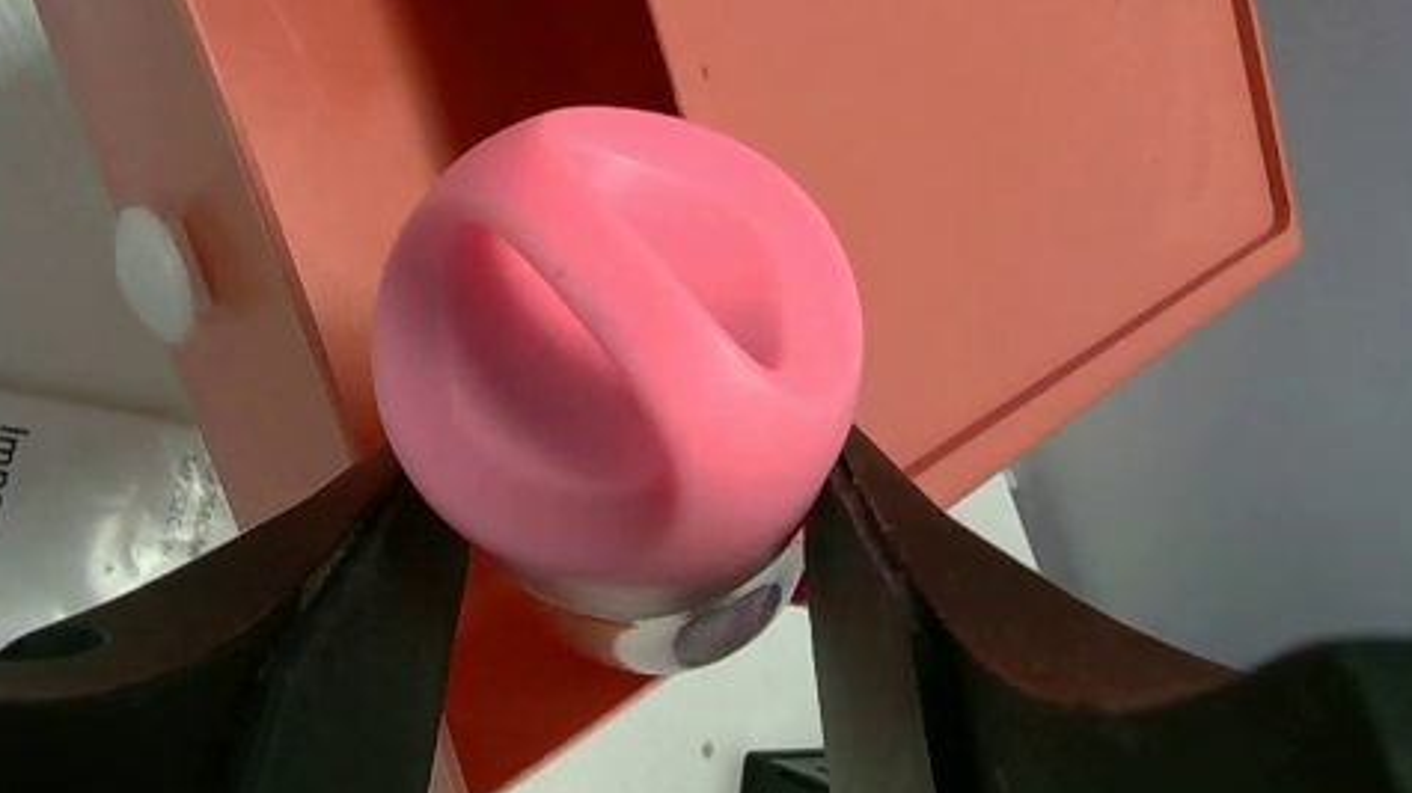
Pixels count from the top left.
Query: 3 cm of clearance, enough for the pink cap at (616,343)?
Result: nope
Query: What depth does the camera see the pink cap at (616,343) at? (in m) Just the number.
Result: 0.102
